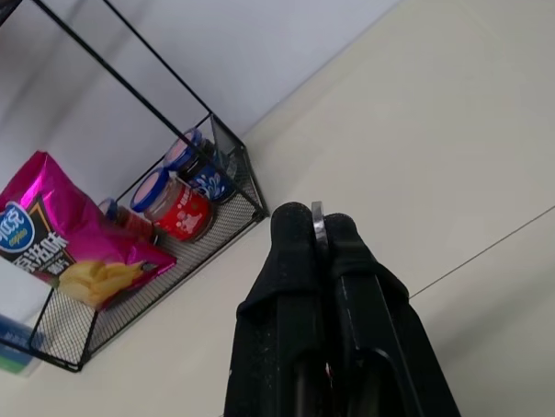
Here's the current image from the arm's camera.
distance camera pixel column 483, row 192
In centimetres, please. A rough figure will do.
23 centimetres
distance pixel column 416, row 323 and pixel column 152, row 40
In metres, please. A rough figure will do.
0.51 metres
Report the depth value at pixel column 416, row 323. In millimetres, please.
65 millimetres
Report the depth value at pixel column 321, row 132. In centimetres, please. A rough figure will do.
41 centimetres
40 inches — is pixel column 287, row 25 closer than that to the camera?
yes
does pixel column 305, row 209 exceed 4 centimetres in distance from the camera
yes
